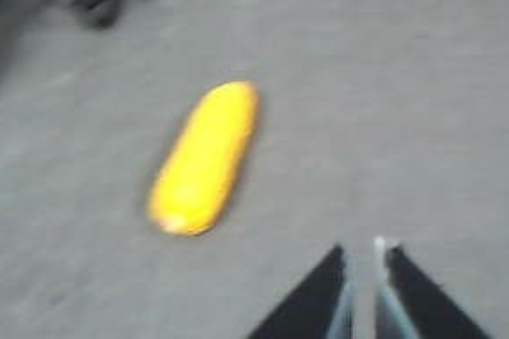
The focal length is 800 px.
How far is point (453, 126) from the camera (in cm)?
61.7
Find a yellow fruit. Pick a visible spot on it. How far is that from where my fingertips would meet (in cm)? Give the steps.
Where the fingertips would meet: at (371, 263), depth ≈ 13.4 cm
Yellow fruit: at (194, 181), depth ≈ 53.7 cm
Ahead = object depth - fingertip depth = 53.7 - 13.4 = 40.3 cm
Right of the fingertips ≈ -12.0 cm
Down from the fingertips ≈ 2.3 cm
Straight-line distance = sqrt(ahead^2 + right^2 + down^2) = sqrt(40.3^2 + (-12.0)^2 + 2.3^2) = 42.1 cm
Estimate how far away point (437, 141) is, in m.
0.607
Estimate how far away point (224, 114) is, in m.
0.582
